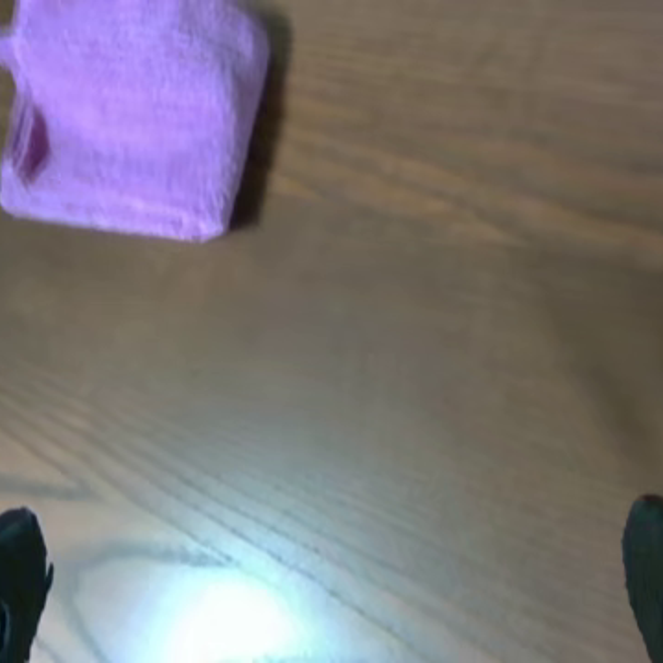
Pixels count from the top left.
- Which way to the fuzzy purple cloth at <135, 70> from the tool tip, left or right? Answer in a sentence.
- From the hand's current position, the fuzzy purple cloth is to the left.
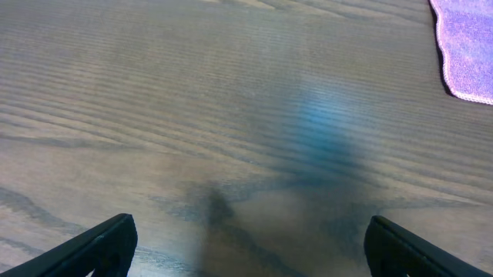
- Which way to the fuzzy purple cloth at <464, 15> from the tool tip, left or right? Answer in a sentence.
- From the hand's current position, the fuzzy purple cloth is to the right.
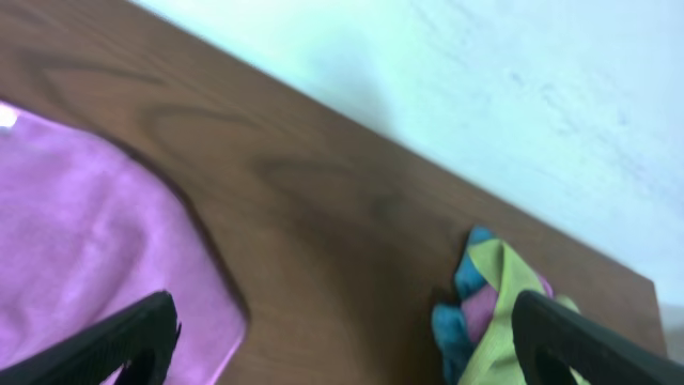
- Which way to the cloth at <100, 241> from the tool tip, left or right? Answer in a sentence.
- From the hand's current position, the cloth at <100, 241> is to the left.
